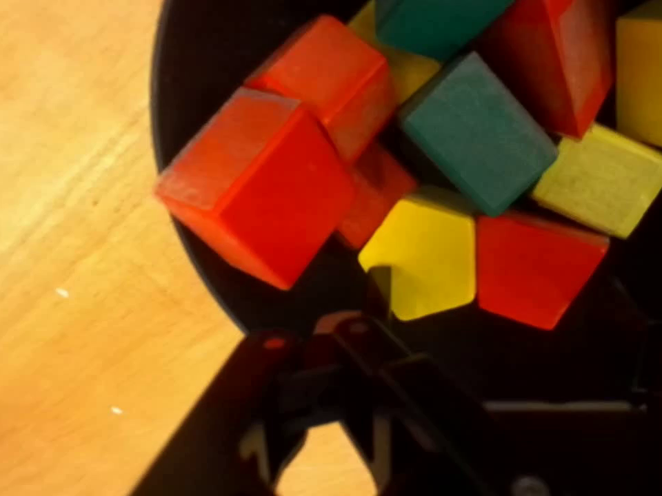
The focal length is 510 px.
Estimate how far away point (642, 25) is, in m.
0.130
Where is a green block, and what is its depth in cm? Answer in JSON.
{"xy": [478, 134], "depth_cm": 13.9}
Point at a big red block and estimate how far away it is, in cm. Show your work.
Pixel: (281, 196)
Opposite edges: (201, 129), (330, 236)
Span in the image = sqrt((330 - 201)**2 + (236 - 129)**2) = 168 px
True span ~ 4.4 cm
Distance from the camera = focal length * true span / span in the image = 510 * 4.4 / 168 = 13.4 cm
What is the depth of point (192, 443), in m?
0.084
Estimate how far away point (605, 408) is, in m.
0.096
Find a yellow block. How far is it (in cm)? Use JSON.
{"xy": [433, 258], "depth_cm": 15.3}
